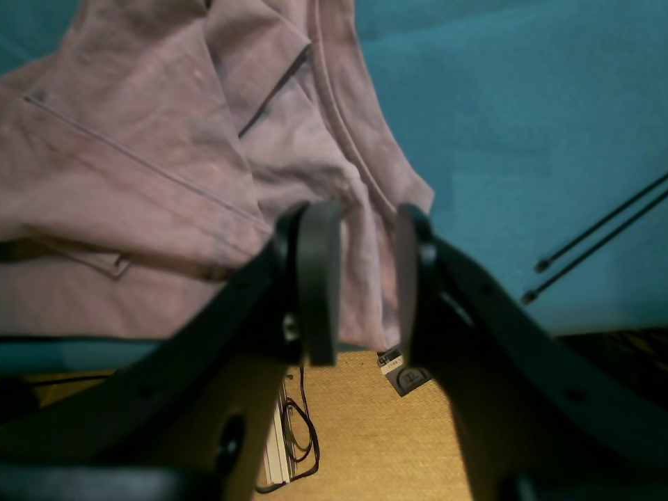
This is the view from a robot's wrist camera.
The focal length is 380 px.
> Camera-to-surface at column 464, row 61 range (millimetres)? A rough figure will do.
196
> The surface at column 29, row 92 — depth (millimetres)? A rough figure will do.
236
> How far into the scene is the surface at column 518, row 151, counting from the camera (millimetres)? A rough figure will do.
191
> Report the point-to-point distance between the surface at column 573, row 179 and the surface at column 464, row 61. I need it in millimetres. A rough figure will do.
84
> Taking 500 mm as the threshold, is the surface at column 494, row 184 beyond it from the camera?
Nope.
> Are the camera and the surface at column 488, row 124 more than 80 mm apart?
Yep.
